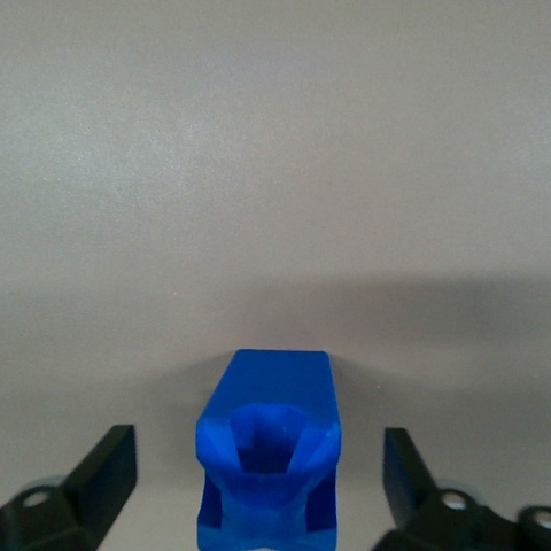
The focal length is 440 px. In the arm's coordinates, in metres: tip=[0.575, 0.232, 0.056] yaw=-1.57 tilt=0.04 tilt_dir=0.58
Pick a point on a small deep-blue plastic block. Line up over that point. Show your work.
Small deep-blue plastic block: at (269, 427)
Where the gripper would land: (267, 428)
Gap right in the picture ≈ 0.001 m
Gap up in the picture ≈ 0.005 m
Picture right, in the arm's axes = (cos(yaw), sin(yaw)) = (cos(-1.57), sin(-1.57)) = (0.001, -1.000)
Picture up, in the arm's axes = (-sin(yaw), cos(yaw)) = (1.000, 0.001)
Move = gap right * picture right + gap up * picture up = 0.001 * (0.001, -1.000) + 0.005 * (1.000, 0.001) = (0.005, -0.001) m
Goal = tip + move = (0.575, 0.232) + (0.005, -0.001) = (0.580, 0.231) m
Length of the move = sqrt(0.005^2 + (-0.001)^2) = 0.005 m
Lined up before the move (within 0.02 m)? 0.005 < 0.02, so yes
